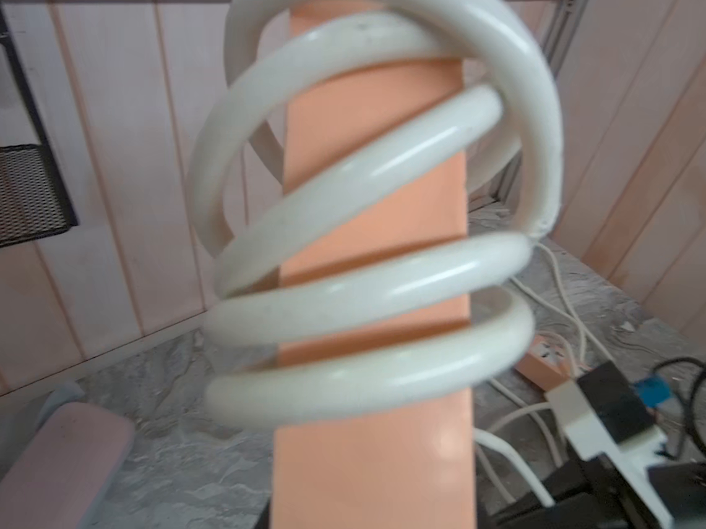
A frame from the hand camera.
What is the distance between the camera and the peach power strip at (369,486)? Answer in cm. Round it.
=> about 6 centimetres
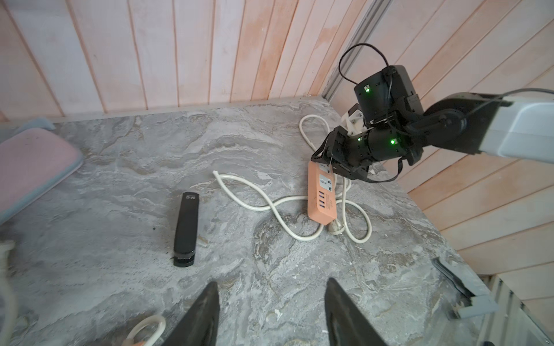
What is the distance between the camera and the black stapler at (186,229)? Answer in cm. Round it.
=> about 28 centimetres
